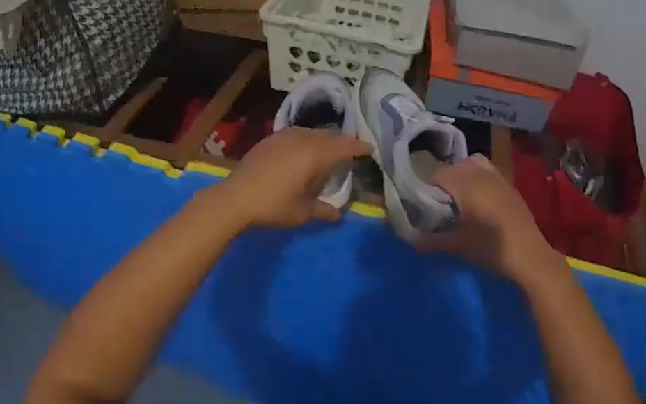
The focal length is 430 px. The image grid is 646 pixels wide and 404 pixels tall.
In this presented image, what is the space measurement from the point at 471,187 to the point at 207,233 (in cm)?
20.8

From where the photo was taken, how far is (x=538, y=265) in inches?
11.65

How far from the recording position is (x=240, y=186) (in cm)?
31.6

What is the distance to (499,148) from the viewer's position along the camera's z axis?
2.348 ft

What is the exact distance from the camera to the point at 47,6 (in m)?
0.50

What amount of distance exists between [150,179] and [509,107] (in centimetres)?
60.2

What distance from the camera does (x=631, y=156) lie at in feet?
2.56

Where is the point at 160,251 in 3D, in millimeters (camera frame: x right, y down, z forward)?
(-117, 36, 294)

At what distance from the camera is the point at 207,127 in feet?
2.33

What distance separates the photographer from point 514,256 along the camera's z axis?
0.30 meters

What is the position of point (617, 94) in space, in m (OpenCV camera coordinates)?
(0.671, -0.236, 0.783)

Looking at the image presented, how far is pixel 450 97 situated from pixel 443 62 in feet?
0.22

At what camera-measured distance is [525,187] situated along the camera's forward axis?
88.0 cm

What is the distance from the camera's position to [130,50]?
65.5 cm

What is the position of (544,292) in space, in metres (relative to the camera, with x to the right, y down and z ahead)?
(0.168, 0.068, 0.290)
